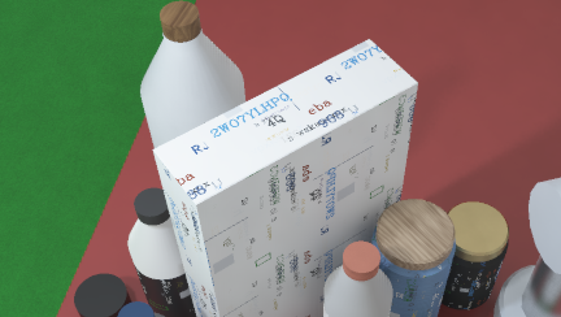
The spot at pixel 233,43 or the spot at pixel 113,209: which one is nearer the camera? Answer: The spot at pixel 113,209
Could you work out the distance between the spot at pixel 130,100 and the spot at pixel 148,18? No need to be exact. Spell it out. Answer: Twenty-nine centimetres
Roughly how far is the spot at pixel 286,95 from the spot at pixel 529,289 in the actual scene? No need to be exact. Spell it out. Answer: Thirty-two centimetres
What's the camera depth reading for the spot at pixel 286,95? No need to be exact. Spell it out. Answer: Fifty-nine centimetres
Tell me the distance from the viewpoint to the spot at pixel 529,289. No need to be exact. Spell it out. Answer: Seventy-two centimetres
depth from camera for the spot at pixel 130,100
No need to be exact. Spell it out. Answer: One hundred eighty-eight centimetres
